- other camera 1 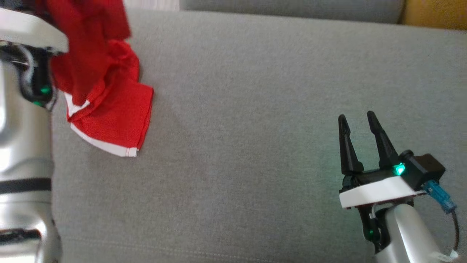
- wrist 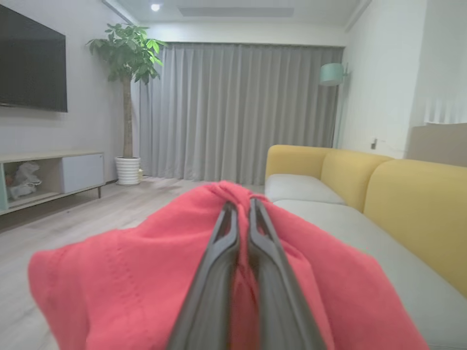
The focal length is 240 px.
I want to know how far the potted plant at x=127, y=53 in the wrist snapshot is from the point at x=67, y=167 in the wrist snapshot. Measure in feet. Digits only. 5.2
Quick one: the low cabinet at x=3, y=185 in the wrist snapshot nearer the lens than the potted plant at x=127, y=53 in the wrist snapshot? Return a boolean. True
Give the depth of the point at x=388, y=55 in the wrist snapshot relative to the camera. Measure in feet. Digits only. 6.5
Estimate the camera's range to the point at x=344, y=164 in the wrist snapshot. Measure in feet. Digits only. 6.2
